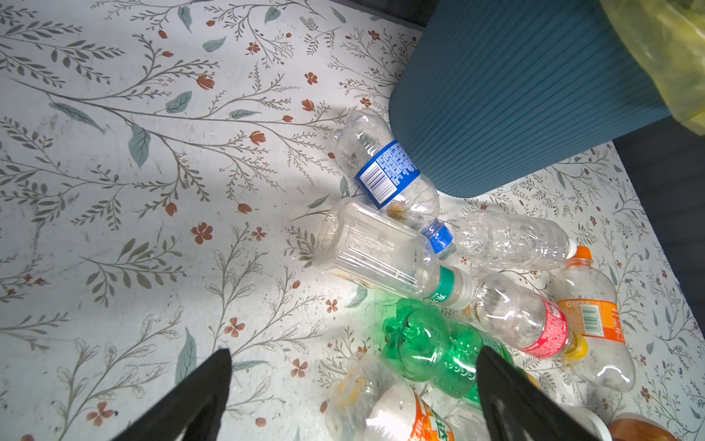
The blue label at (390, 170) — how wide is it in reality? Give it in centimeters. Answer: 5.3 cm
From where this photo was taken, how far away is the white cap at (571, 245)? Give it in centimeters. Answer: 32.4 cm
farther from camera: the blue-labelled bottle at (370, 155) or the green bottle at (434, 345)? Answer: the blue-labelled bottle
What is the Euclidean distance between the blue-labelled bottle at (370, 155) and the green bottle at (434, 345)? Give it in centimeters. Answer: 16.3 cm
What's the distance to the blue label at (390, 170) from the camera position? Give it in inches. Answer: 9.3 in
